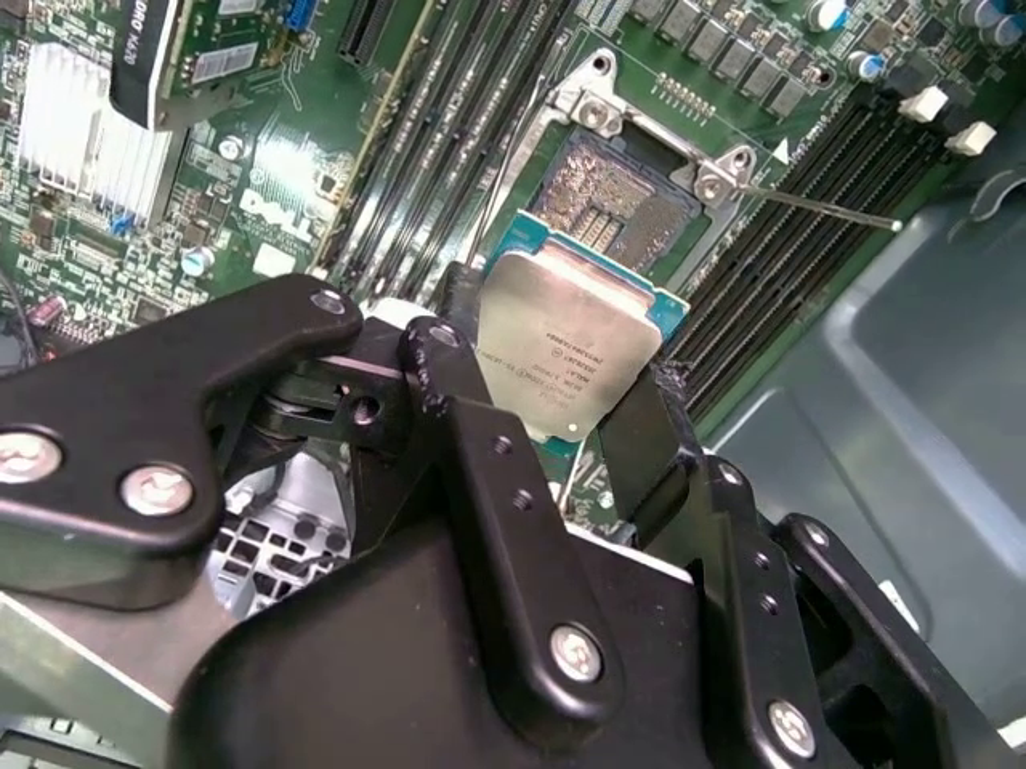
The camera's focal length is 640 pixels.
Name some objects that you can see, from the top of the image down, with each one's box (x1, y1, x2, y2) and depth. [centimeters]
- green expansion card: [0, 0, 1026, 434]; 20.8 cm
- green motherboard: [0, 0, 425, 343]; 22.0 cm
- green motherboard: [494, 0, 1026, 436]; 19.0 cm
- silver heatsink: [18, 43, 181, 224]; 20.4 cm

